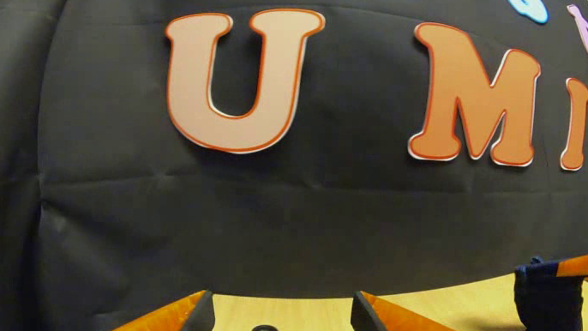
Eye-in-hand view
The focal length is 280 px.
point (487, 239) camera distance: 23 inches
point (329, 185) depth value: 21 inches
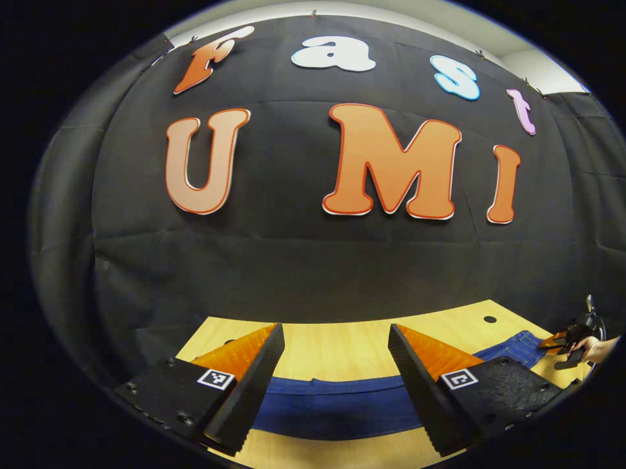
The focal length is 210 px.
point (407, 101) camera distance: 17 inches
point (236, 327) depth value: 23 inches
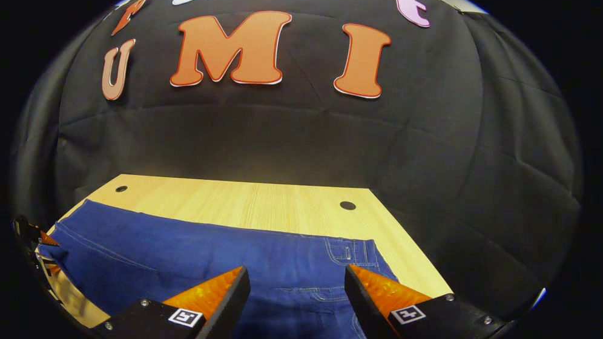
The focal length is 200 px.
point (339, 49) camera distance: 19 inches
point (324, 40) depth value: 18 inches
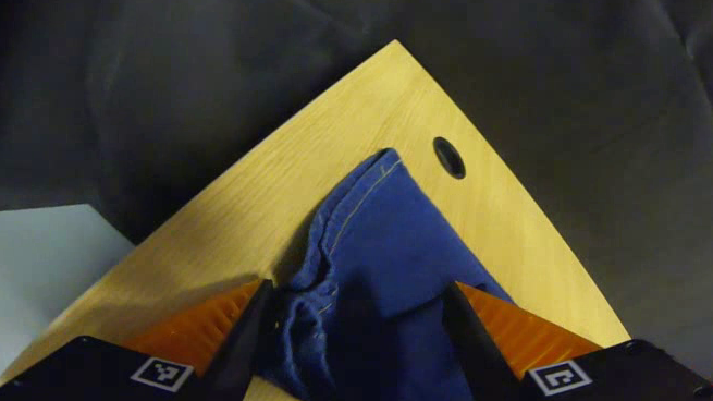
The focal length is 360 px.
point (280, 152) camera distance: 8 inches
point (259, 301) depth value: 5 inches
